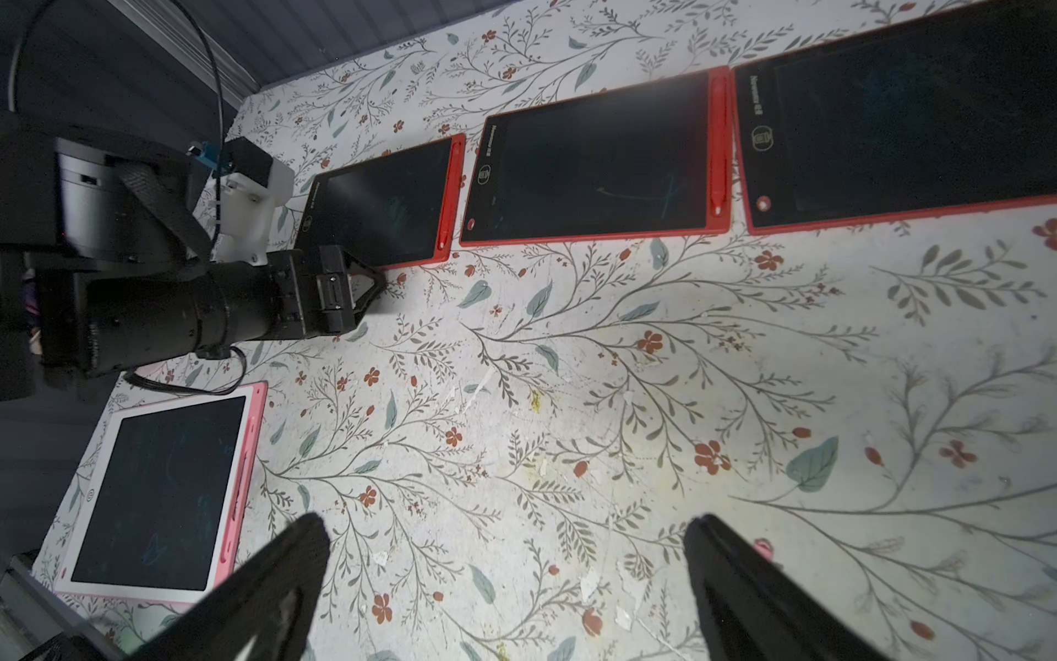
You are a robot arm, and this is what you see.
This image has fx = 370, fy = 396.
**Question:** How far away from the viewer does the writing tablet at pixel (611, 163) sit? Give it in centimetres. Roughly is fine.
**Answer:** 31

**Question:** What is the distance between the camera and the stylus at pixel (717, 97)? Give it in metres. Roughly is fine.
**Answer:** 0.29

